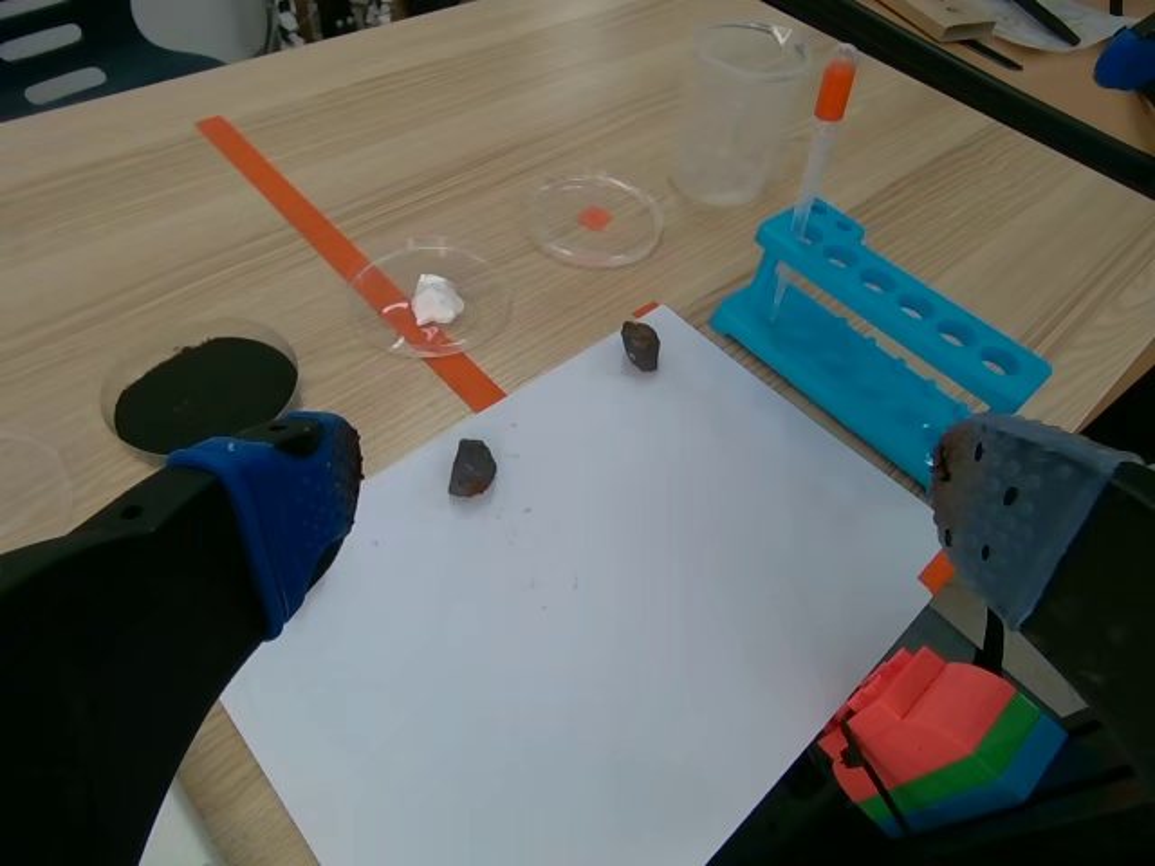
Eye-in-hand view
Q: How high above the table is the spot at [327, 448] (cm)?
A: 19.3cm.
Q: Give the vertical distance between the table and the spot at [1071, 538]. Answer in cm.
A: 21.4cm.
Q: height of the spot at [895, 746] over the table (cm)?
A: 1.7cm.
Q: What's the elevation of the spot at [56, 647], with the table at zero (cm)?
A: 21.6cm.
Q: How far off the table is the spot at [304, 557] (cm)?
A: 18.6cm.
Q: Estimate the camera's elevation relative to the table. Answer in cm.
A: 28.1cm.
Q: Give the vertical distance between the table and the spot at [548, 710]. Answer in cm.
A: 0.0cm.
